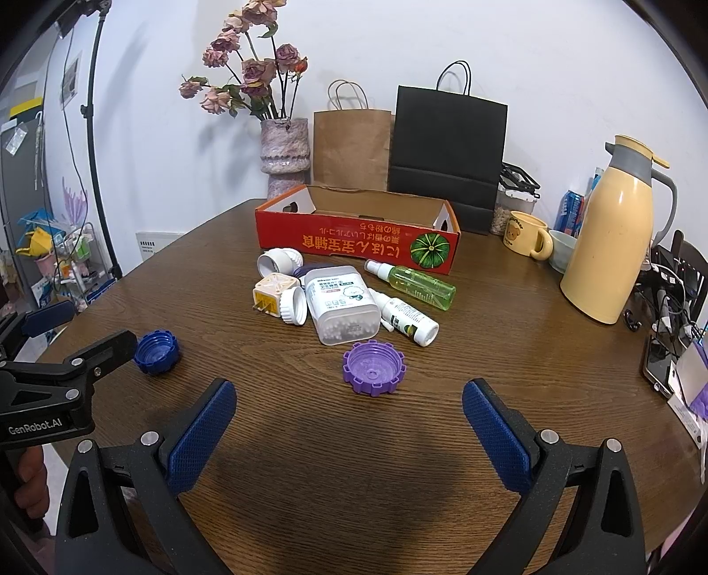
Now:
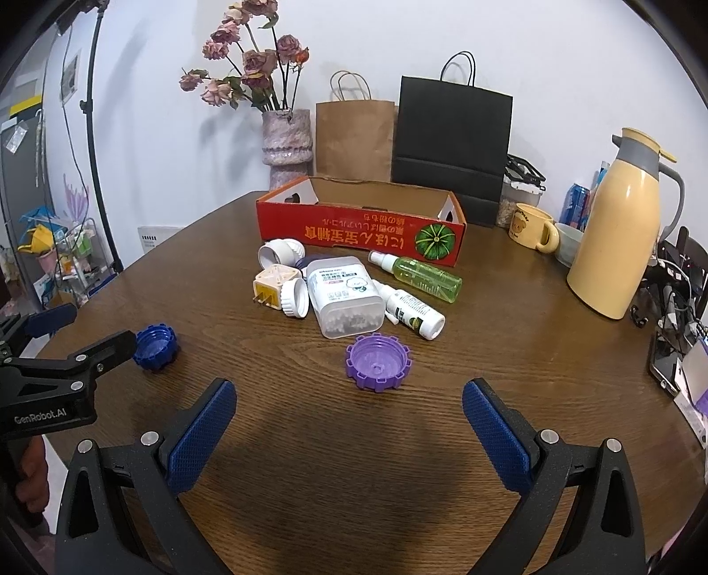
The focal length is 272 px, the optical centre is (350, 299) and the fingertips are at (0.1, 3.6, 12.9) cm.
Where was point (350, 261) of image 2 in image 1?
[347, 270]
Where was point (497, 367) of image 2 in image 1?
[490, 372]
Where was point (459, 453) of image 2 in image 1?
[452, 454]
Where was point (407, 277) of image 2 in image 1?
[403, 286]
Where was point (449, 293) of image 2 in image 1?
[443, 301]
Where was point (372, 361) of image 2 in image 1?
[368, 367]
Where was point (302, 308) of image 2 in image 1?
[301, 316]
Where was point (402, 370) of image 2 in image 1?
[396, 375]
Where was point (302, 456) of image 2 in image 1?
[300, 457]
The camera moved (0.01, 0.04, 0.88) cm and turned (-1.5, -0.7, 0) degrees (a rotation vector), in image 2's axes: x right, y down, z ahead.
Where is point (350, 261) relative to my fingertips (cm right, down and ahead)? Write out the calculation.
Match in image 1: (347, 270)
Lens distortion: small
Corrected for the turn = (347, 270) rotated by (1.5, 0.7, 0) degrees = (350, 263)
Shift in y = 263 - 261 = 2 px, too small to triangulate
Estimated depth ≈ 29.7 cm
Right of the camera = (x - centre x) · depth / focal length = (350 - 350) · 29.7 / 272 = 0.0 cm
Down from the camera = (y - centre y) · depth / focal length = (261 - 299) · 29.7 / 272 = -4.1 cm
Offset = (right, down, depth) - fingertips = (0.0, -4.1, 29.7) - (0.1, 3.6, 12.9) = (-0.1, -7.7, 16.8) cm
Between the fingers? no
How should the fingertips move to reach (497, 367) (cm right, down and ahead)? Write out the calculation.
Match in image 1: (490, 372)
Lens distortion: too large to triangulate
Estimated depth ≈ 23.3 cm
Right of the camera ≈ 14.4 cm
Down from the camera ≈ 6.7 cm
Offset = (right, down, depth) - fingertips = (14.4, 6.7, 23.3) - (0.1, 3.6, 12.9) = (14.3, 3.1, 10.4) cm
Between the fingers? no
